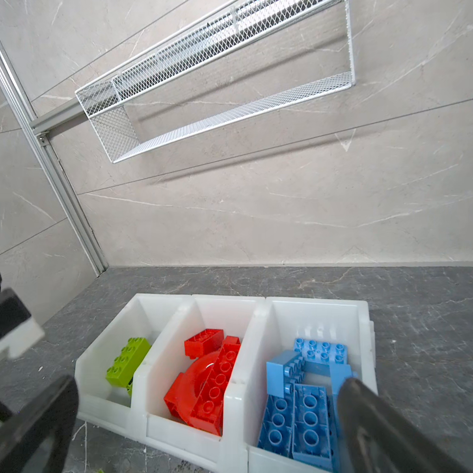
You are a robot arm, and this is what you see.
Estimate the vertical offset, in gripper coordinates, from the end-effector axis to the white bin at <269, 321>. 149 mm down
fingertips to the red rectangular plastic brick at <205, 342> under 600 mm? Yep
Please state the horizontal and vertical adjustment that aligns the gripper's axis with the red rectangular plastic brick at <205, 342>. 1 mm left, 201 mm down
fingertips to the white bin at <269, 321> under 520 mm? Yep
